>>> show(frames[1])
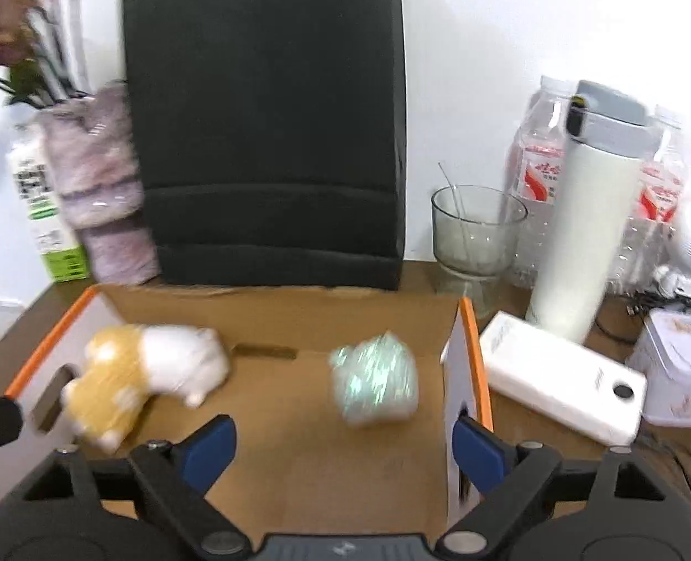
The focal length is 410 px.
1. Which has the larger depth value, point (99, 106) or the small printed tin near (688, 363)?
point (99, 106)
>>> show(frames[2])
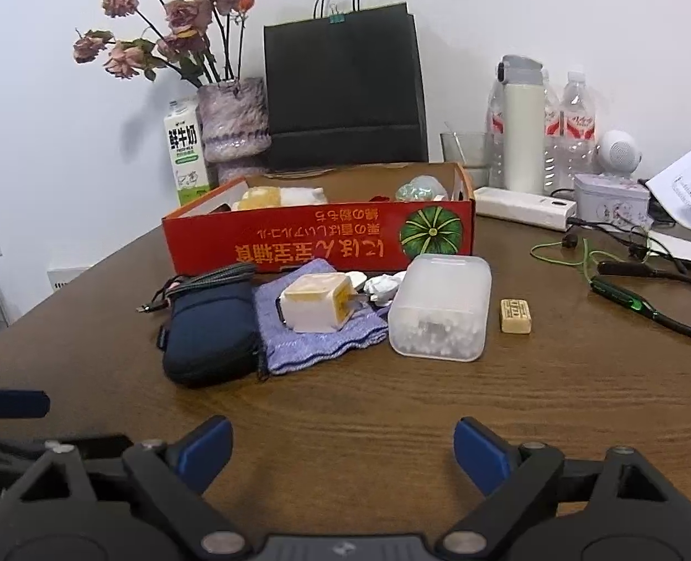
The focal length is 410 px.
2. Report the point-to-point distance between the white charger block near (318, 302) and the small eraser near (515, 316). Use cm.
around 14.3 cm
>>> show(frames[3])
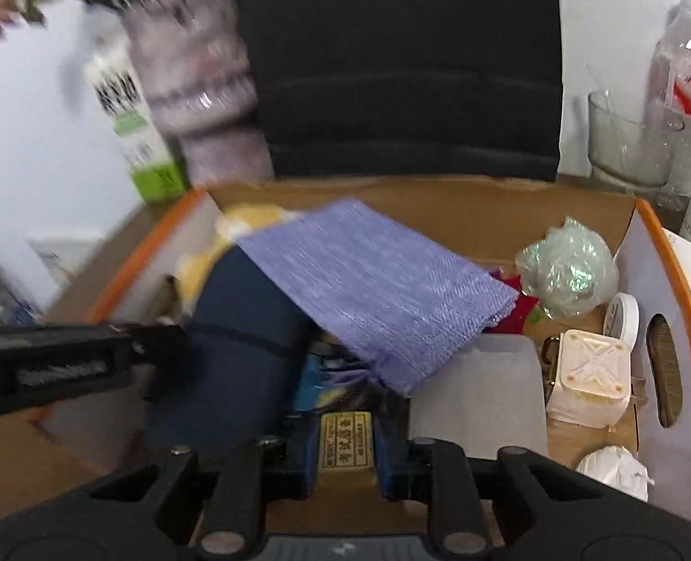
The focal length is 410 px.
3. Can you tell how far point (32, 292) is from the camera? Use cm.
around 120.8 cm
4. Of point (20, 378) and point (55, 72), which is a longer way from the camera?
point (55, 72)
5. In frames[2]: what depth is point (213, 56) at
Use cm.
around 59.8 cm
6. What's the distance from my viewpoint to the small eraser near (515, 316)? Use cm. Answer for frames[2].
around 27.9 cm
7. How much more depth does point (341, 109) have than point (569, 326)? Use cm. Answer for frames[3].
around 9.2 cm
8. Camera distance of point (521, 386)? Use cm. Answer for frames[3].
around 17.3 cm
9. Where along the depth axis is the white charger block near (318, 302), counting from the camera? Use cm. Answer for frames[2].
around 28.9 cm
